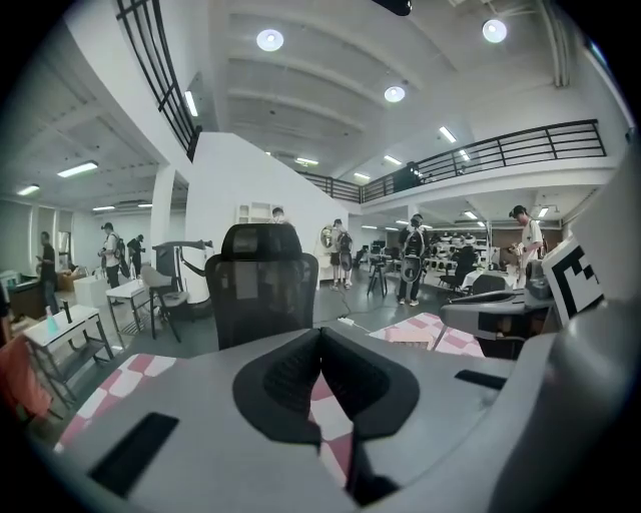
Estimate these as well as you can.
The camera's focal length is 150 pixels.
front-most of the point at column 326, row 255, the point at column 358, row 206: The point at column 326, row 255
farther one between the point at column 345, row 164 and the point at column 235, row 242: The point at column 345, row 164
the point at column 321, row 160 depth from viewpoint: 7.93 m
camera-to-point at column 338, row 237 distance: 3.45 m
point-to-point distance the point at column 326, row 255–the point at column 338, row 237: 0.55 m
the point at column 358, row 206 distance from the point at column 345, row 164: 3.34 m
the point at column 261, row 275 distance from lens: 0.65 m
